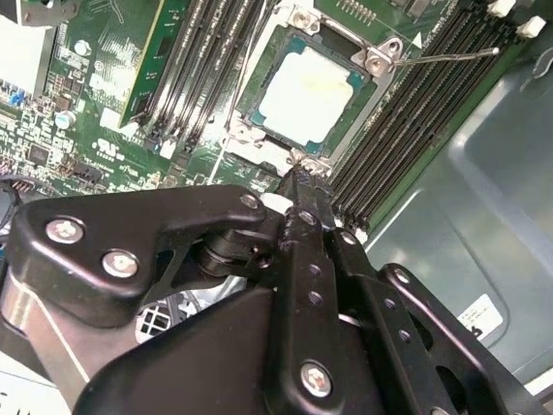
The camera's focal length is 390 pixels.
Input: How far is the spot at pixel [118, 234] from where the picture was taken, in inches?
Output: 3.0 in
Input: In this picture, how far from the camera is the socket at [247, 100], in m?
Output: 0.221 m
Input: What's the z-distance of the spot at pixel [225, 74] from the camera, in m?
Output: 0.216 m
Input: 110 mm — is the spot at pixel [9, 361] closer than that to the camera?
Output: no
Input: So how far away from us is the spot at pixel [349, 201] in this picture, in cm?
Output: 25.7 cm
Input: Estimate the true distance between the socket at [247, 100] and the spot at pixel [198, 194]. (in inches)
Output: 5.2 in
